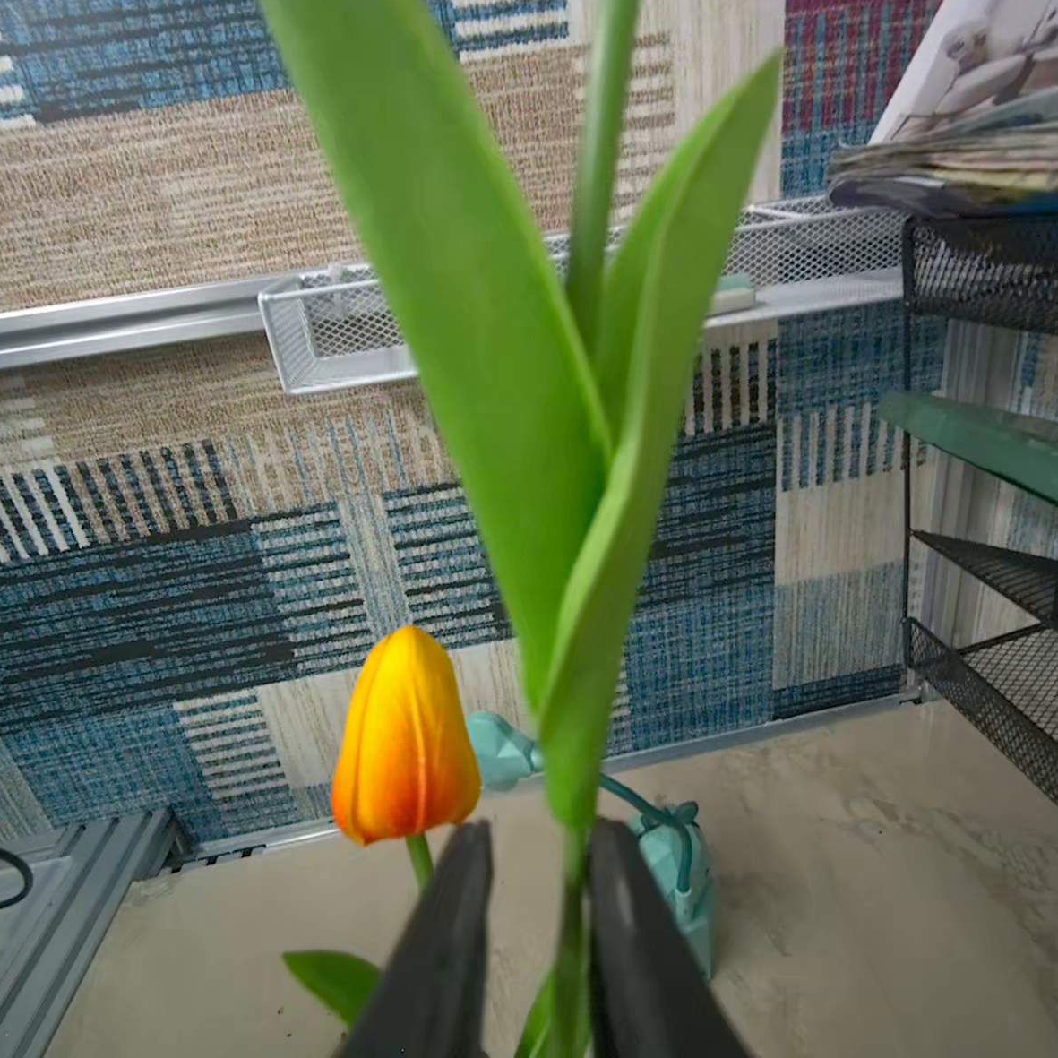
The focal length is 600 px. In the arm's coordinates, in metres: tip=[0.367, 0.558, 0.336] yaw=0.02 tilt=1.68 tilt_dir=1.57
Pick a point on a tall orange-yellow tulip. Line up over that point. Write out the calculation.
Tall orange-yellow tulip: pixel (408, 783)
Going straight down, the gripper lands at: (543, 860)
Offset right in the image ≈ -0.029 m
Offset up in the image ≈ 0.031 m
Image right, in the arm's axes = (cos(yaw), sin(yaw)) = (cos(0.02), sin(0.02)) = (1.000, 0.020)
Image up, in the arm's axes = (-sin(yaw), cos(yaw)) = (-0.020, 1.000)
Move = offset right × image right + offset up × image up = -0.029 × (1.000, 0.020) + 0.031 × (-0.020, 1.000) = (-0.030, 0.030) m
New position = tip + move = (0.367, 0.558) + (-0.030, 0.030) = (0.337, 0.588) m
Distance to move = √((-0.030)² + 0.030²) = 0.042 m
Lined up already (within 0.02 m)? 0.042 ≥ 0.02, so no
